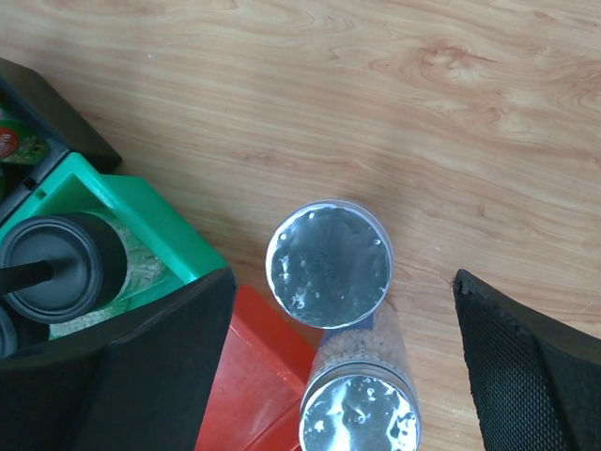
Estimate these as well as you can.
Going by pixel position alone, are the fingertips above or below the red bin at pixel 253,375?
above
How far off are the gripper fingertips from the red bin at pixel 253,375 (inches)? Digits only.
9.0
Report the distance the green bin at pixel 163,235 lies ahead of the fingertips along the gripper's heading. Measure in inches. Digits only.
3.2
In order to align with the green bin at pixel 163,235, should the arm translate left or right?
left
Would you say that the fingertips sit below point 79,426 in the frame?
no
